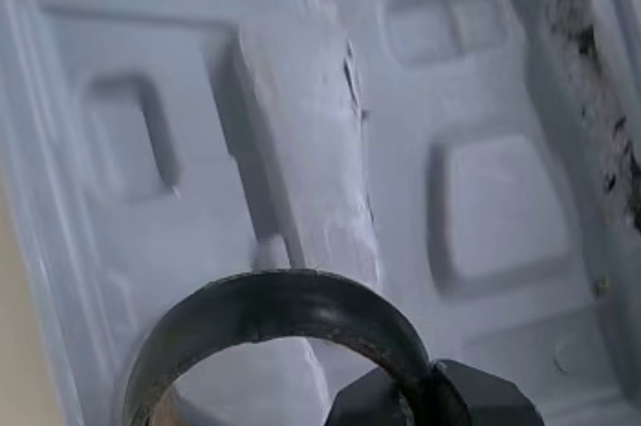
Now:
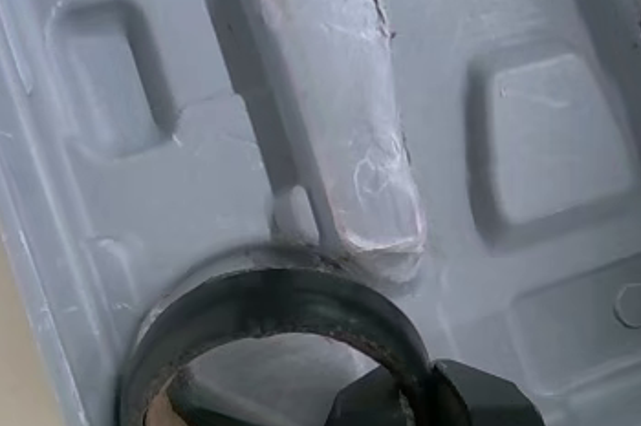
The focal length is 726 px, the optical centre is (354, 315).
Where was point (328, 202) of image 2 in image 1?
[301, 248]
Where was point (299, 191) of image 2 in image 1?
[278, 239]
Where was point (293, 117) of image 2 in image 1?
[277, 178]
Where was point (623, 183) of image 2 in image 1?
[563, 247]
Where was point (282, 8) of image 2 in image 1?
[273, 88]
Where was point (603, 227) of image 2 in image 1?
[543, 284]
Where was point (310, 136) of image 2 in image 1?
[290, 194]
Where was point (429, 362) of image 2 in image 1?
on the gripper
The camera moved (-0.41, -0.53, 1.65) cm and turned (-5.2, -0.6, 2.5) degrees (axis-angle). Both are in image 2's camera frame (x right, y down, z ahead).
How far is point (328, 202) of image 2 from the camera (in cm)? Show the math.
Match in image 1: (301, 248)
Lens distortion: small
Corrected for the turn = (301, 248) rotated by (5.2, 0.6, -2.5) degrees = (304, 183)
Disparity in x = 304 − 328 = -24 px
Pixels from centre = 304 − 354 = -50 px
Depth = (focal length × move right − pixels from centre × move ahead) / disparity = (726 × (-0.41) − (-50) × 1.65) / (-24) = (-297.66 − (-82.5)) / (-24) = -215.16 / (-24) = 9.0 cm
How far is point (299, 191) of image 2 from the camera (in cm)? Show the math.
Match in image 1: (278, 239)
Lens distortion: small
Corrected for the turn = (278, 239) rotated by (5.2, 0.6, -2.5) degrees = (280, 175)
Disparity in x = 280 − 299 = -19 px
Pixels from centre = 280 − 354 = -74 px
Depth = (focal length × move right − pixels from centre × move ahead) / disparity = (726 × (-0.41) − (-74) × 1.65) / (-19) = (-297.66 − (-122.1)) / (-19) = -175.56 / (-19) = 9.2 cm
